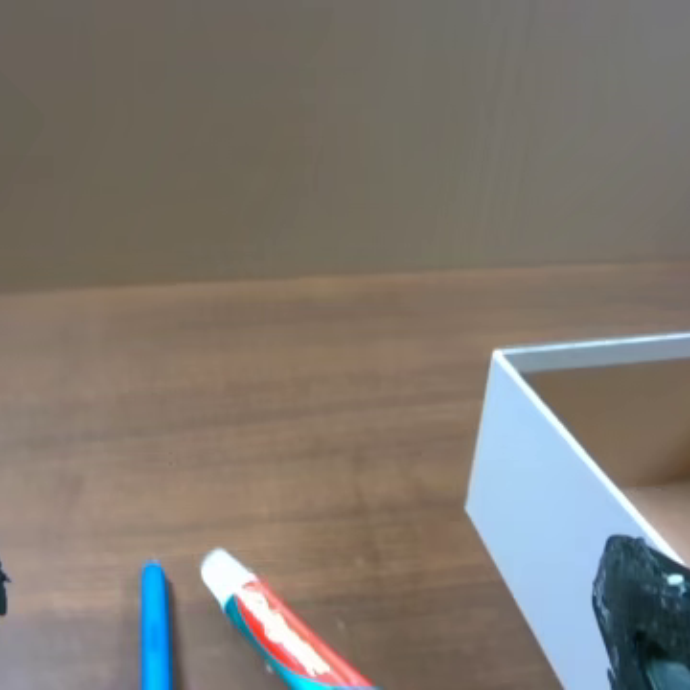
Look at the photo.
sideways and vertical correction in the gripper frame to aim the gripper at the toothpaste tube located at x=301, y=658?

0.002 meters right, then 0.150 meters down

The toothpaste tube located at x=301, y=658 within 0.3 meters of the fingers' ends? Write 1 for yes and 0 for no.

1

